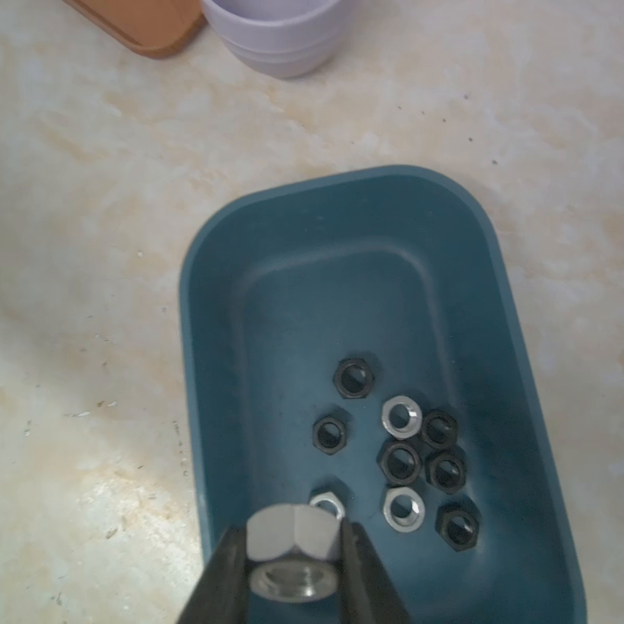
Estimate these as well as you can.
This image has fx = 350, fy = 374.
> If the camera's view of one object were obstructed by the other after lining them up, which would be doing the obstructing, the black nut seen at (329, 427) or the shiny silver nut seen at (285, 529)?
the shiny silver nut
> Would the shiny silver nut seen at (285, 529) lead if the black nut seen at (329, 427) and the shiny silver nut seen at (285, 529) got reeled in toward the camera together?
yes
